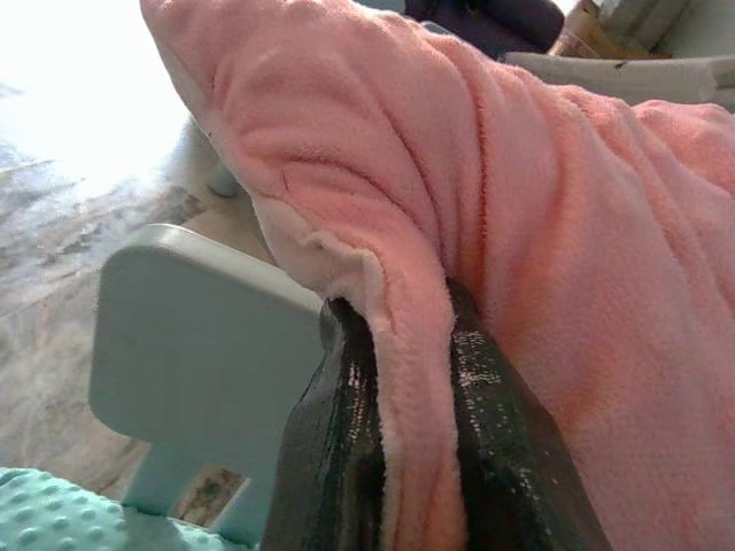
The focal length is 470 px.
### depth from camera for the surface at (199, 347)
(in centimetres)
30.6 centimetres

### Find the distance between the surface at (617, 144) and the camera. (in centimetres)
12.2 centimetres

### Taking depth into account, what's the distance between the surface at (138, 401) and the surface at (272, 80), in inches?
12.2 inches

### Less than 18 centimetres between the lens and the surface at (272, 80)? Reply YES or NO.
YES

